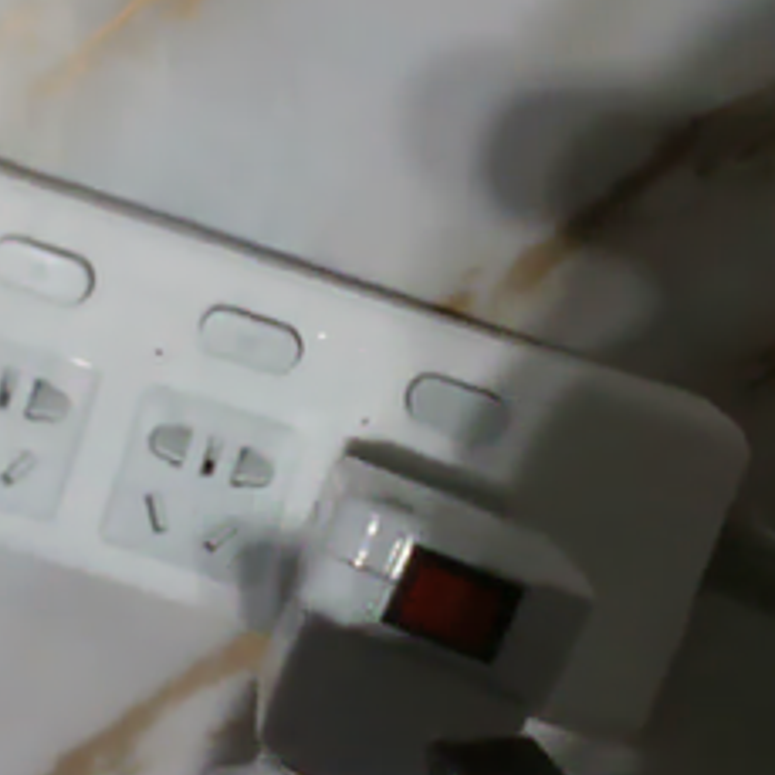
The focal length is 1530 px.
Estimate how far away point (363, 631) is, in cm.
24.0
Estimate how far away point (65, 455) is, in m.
0.298
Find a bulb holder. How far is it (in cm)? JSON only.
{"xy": [478, 607], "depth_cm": 23.8}
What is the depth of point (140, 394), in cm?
29.5
